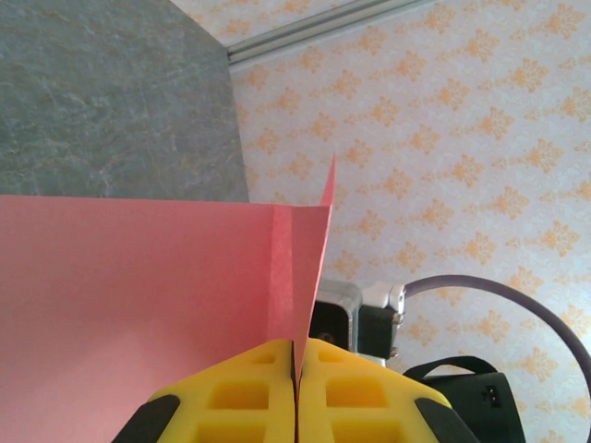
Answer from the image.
how far away is the surface at (x=360, y=143) from the camera in this shot -> Roughly 72.1 cm
Range to the surface at (x=580, y=278)? -> Roughly 59.5 cm
How far back from the lens is the surface at (x=99, y=147)? -> Roughly 39.1 cm
Camera-to-surface at (x=535, y=19) range? -> Roughly 61.4 cm
How far does the camera sit from the surface at (x=568, y=165)? -> Roughly 59.9 cm
How far does the surface at (x=546, y=31) lie from the point of view of this shot? -> Roughly 60.8 cm
distance from camera to the surface at (x=491, y=116)? -> Roughly 64.0 cm
